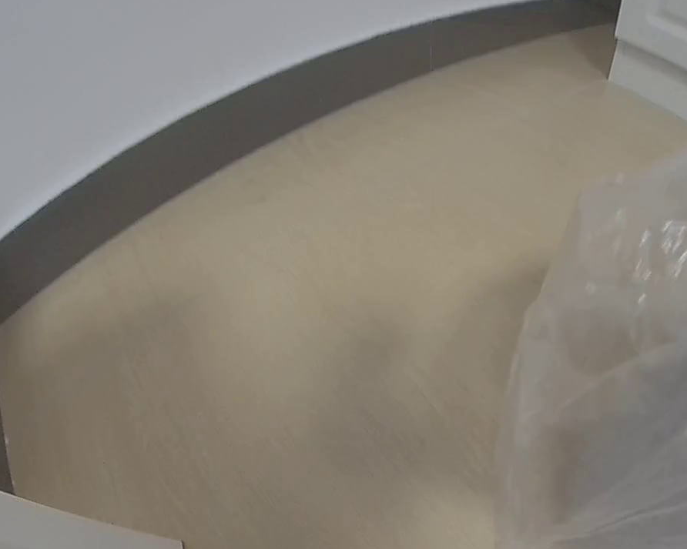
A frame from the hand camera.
**Question:** From the viewpoint of this shot, is point (106,239) under 0.98 metres away?
**Answer:** Yep.

**Question:** Determine the distance from point (353,547) to point (148,476). A rough figure will do.
**Answer:** 0.19 metres.

**Question:** From the camera, how far is point (152,532)? A rough figure will do.
**Answer:** 0.25 metres.

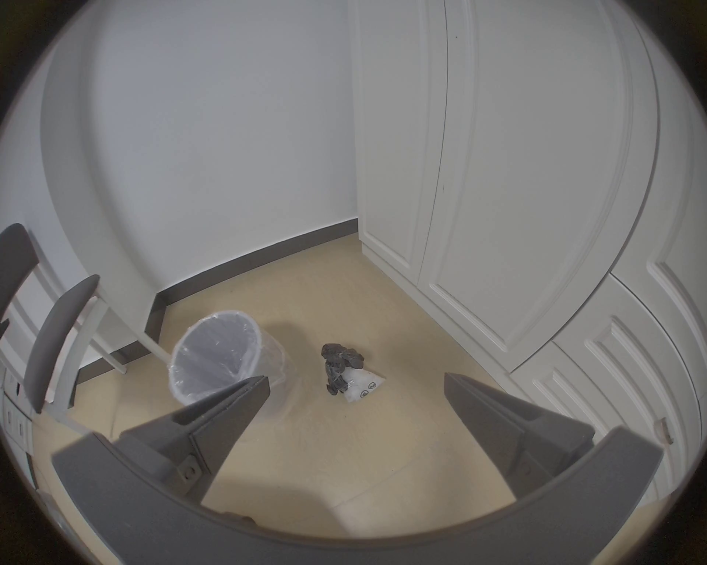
**Question:** From the viewpoint of this shot, is point (319,163) under 0.43 metres away?
**Answer:** Nope.

**Question:** Determine the distance from point (506,353) to point (452,171). A rough figure will do.
**Answer:** 0.47 metres.

**Question:** From the camera, how far is point (436,284)? A rough figure will do.
**Answer:** 0.56 metres.

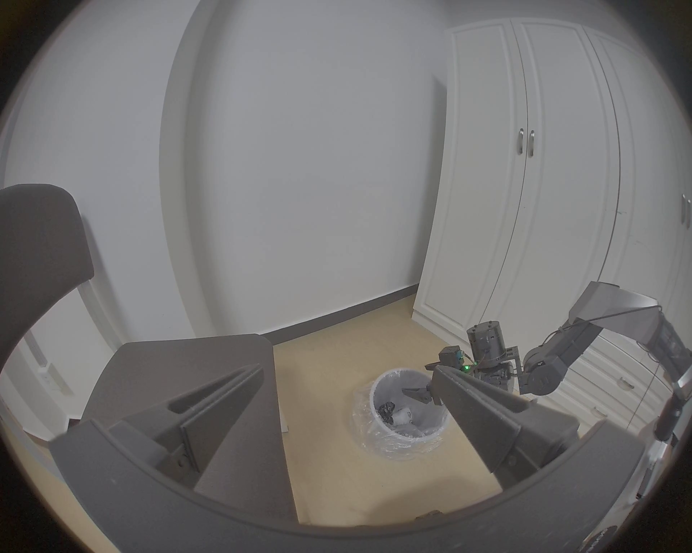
**Question:** From the viewpoint of this shot, is point (229,297) under 1 metre away?
**Answer:** Yep.

**Question:** Determine the distance from point (229,297) to point (470,240). A rough figure will do.
**Answer:** 1.08 metres.

**Question:** From the camera, how far is point (415,153)? A rough figure will do.
**Answer:** 0.93 metres.

